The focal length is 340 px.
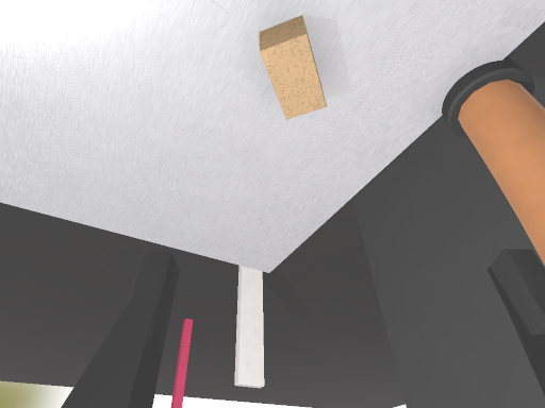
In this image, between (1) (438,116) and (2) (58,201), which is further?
(2) (58,201)

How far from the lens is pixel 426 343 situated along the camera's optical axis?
67.3 centimetres

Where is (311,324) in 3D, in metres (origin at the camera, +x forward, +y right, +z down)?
(2.585, 0.299, 0.930)

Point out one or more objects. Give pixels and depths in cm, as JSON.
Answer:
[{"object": "box", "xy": [292, 67], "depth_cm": 31.1}]

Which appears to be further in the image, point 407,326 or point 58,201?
point 407,326

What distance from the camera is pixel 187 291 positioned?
6.944ft

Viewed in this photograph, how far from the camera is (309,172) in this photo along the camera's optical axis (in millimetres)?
473

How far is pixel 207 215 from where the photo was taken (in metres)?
0.54

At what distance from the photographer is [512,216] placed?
0.60 metres

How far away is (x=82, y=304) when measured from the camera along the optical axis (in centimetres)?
219.9

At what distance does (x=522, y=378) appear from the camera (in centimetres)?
51.7

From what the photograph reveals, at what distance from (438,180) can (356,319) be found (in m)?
2.01

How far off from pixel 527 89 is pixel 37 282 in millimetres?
2372

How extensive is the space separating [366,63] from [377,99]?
0.159ft

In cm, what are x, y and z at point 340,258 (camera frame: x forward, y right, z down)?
(188.5, 37.9, 30.8)

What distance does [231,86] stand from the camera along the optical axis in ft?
1.22

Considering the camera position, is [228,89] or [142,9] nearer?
[142,9]

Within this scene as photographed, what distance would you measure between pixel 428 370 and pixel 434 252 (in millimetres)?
235
